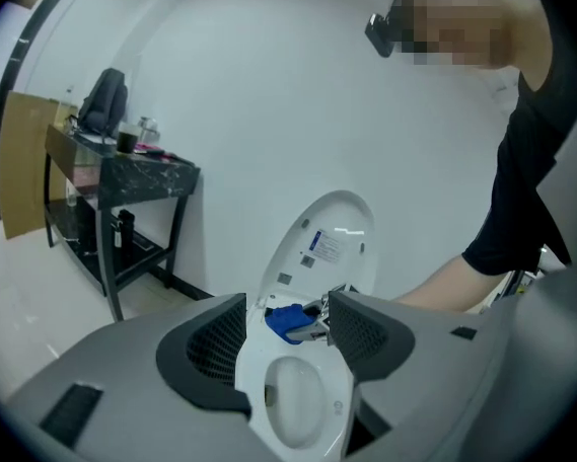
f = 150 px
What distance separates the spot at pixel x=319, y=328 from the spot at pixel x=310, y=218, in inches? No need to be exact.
The 3D distance between the spot at pixel x=319, y=328 and the spot at pixel x=310, y=218 comes to 15 inches.
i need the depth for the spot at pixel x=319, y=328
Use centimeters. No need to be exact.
The distance between the lens and the spot at pixel x=319, y=328 is 30 centimeters.
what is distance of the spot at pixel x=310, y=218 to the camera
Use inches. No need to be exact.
Seen from the camera, the spot at pixel x=310, y=218 lies at a depth of 23 inches.
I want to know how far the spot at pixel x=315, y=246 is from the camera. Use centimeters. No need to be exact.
Seen from the camera, the spot at pixel x=315, y=246 lies at a depth of 61 centimeters.
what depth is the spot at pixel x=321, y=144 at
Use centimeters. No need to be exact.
From the lens, the spot at pixel x=321, y=144 is about 70 centimeters away.
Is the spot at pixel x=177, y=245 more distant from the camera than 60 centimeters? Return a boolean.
True
